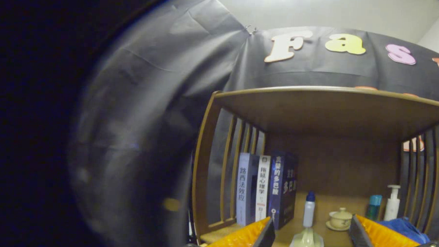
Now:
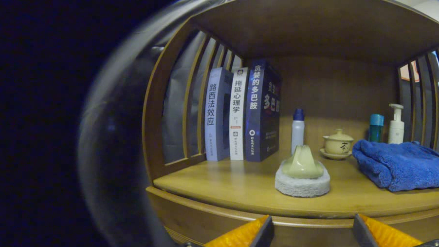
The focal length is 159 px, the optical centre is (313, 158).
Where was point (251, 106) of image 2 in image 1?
[274, 192]
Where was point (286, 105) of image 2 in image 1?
[302, 182]
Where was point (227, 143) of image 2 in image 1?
[253, 213]
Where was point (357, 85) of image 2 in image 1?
[363, 165]
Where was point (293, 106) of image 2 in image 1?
[307, 184]
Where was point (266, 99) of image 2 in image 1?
[285, 185]
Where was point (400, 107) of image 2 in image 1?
[397, 187]
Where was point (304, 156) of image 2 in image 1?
[308, 238]
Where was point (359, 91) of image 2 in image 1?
[364, 171]
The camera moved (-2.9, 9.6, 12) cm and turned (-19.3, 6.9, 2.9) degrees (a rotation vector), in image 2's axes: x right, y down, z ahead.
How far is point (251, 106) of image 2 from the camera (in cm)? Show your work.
Same point in image 1: (274, 192)
Lens distortion: too large to triangulate
Depth by eye ≈ 31.0 cm
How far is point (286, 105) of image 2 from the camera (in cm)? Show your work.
Same point in image 1: (302, 182)
Lens distortion: too large to triangulate
Depth by eye ≈ 46.1 cm
